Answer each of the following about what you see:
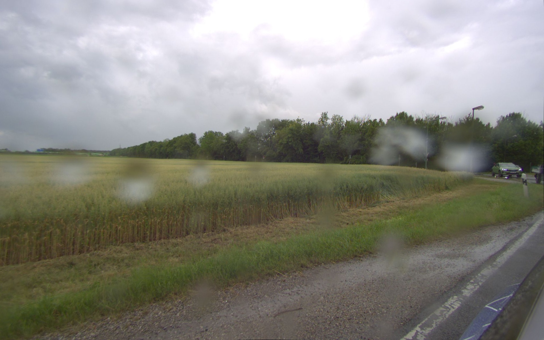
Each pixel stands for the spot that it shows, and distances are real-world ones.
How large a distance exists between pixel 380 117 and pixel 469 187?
184 feet

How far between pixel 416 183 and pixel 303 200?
28.5 ft

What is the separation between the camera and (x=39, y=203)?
5296mm

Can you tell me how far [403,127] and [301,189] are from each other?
55.7 metres

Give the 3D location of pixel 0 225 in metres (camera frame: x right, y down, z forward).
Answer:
(-4.37, 0.91, 4.58)

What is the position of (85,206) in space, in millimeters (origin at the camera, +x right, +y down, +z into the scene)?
(-3782, 793, 5810)

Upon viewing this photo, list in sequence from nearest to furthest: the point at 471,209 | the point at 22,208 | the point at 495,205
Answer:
the point at 22,208, the point at 471,209, the point at 495,205

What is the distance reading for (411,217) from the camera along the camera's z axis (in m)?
7.67

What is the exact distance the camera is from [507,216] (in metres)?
7.90

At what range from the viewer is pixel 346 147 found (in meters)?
69.0

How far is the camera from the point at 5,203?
522 cm

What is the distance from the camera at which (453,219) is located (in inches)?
284

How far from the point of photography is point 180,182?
28.5ft

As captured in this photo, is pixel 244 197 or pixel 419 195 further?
pixel 419 195

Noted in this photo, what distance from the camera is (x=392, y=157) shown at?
61.0 meters

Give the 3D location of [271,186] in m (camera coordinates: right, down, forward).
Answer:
(0.08, 0.55, 8.34)

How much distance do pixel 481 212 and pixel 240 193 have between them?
669 centimetres

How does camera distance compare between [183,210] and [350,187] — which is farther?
[350,187]

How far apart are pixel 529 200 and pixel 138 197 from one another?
1287cm

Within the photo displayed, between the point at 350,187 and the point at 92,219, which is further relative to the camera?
the point at 350,187

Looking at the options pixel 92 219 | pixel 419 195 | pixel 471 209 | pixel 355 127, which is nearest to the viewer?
pixel 92 219

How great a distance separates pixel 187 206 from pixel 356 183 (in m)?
6.66

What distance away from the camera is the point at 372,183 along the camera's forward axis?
11.4 meters
